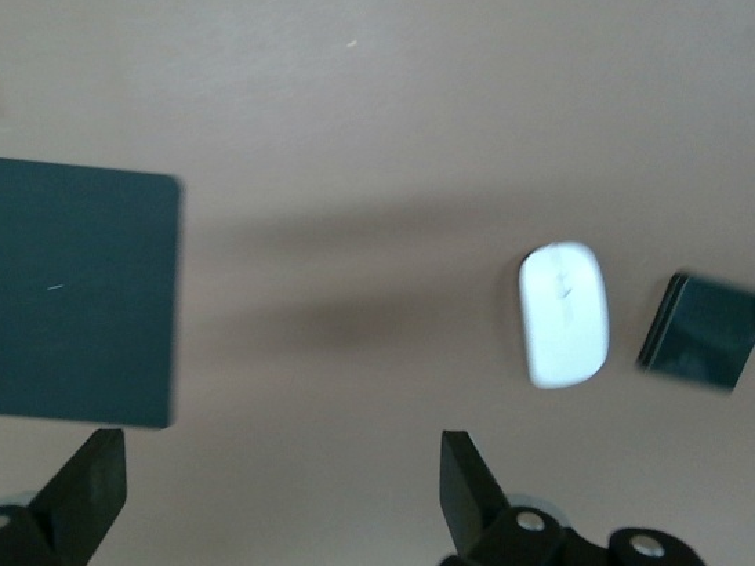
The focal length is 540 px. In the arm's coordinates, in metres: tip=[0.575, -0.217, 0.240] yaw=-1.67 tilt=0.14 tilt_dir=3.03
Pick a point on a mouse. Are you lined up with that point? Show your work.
Mouse: at (563, 314)
Spot straight below the gripper: (304, 248)
Offset right in the image ≈ 0.192 m
Offset up in the image ≈ -0.050 m
Image right, in the arm's axes = (cos(yaw), sin(yaw)) = (cos(-1.67), sin(-1.67)) = (-0.099, -0.995)
Image up, in the arm's axes = (-sin(yaw), cos(yaw)) = (0.995, -0.099)
Move = offset right × image right + offset up × image up = 0.192 × (-0.099, -0.995) + (-0.050) × (0.995, -0.099) = (-0.069, -0.186) m
Target = tip + move = (0.575, -0.217) + (-0.069, -0.186) = (0.506, -0.403) m
Length of the move = √((-0.069)² + (-0.186)²) = 0.198 m
Lined up (within 0.02 m)? 0.198 ≥ 0.02, so no
